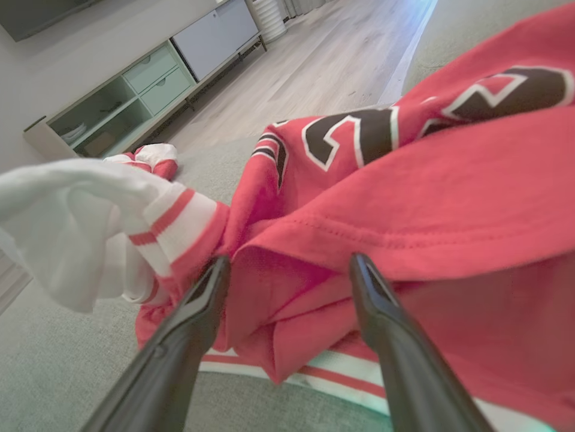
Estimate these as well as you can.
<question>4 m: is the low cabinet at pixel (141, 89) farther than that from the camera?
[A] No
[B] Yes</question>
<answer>[A]</answer>
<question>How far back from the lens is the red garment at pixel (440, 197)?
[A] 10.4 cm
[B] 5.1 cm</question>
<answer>[A]</answer>
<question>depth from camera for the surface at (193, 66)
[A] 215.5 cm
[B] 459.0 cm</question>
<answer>[A]</answer>
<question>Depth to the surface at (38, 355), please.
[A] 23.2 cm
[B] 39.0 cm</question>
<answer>[A]</answer>
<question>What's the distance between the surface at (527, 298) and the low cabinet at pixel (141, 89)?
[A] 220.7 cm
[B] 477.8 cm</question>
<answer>[A]</answer>
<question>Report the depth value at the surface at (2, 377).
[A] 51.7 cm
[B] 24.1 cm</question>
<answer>[B]</answer>
